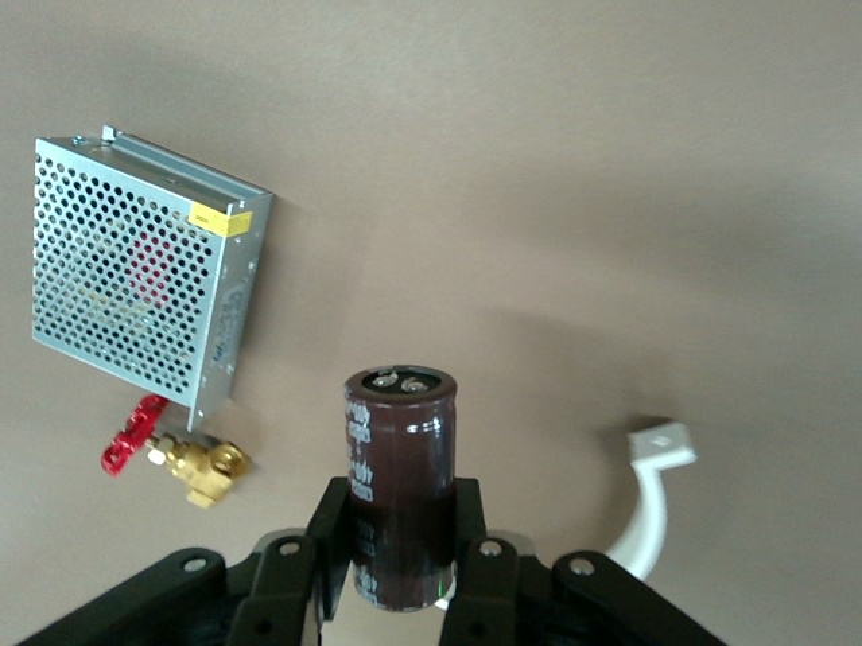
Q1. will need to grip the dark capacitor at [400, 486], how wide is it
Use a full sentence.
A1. To grasp the dark capacitor at [400, 486], the gripper must open about 2.8 centimeters.

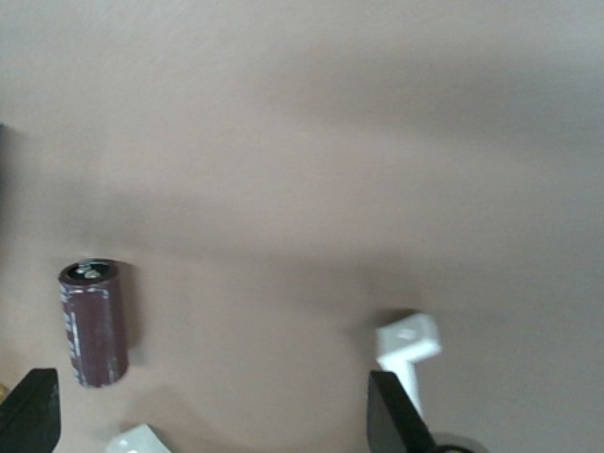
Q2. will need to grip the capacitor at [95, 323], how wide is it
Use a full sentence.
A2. To grasp the capacitor at [95, 323], the gripper must open about 3.0 centimeters.

